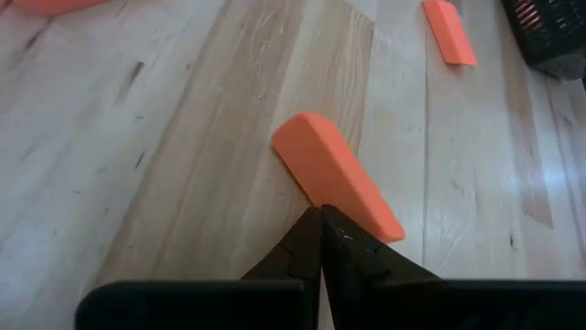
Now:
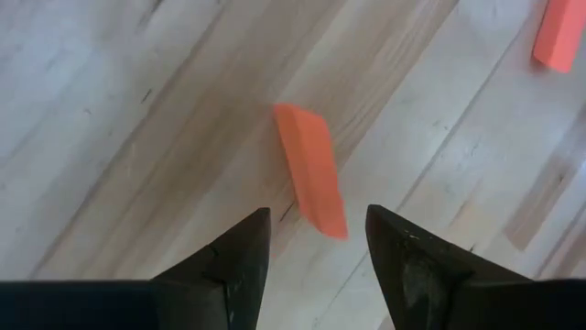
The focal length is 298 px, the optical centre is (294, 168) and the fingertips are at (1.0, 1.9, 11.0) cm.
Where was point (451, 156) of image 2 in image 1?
[438, 153]
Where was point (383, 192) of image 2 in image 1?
[408, 190]
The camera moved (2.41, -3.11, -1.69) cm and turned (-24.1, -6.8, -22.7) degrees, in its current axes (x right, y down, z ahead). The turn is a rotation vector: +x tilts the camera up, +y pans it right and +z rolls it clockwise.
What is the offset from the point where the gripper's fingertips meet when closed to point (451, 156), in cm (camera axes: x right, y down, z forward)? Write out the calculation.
In image 1: (438, 153)
Lens distortion: small
Without the rotation = (438, 153) rotated by (24.1, 6.8, 22.7) degrees = (518, 91)
Parallax in x = 518 - 451 = 67 px
Pixels from centre = 518 - 294 = 224 px
Depth = (focal length * move right - pixels from centre * move ahead) / parallax = (298 * 2.41 - 224 * (-1.69)) / 67 = (718.18 - (-378.56)) / 67 = 1096.74 / 67 = 16.4 cm
Right of the camera = (x - centre x) * depth / focal length = (451 - 294) * 16.4 / 298 = 8.6 cm
Down from the camera = (y - centre y) * depth / focal length = (156 - 168) * 16.4 / 298 = -0.7 cm
Offset = (right, down, depth) - fingertips = (8.6, -0.7, 16.4) - (1.0, 1.9, 11.0) = (7.6, -2.6, 5.4) cm
Between the fingers? no
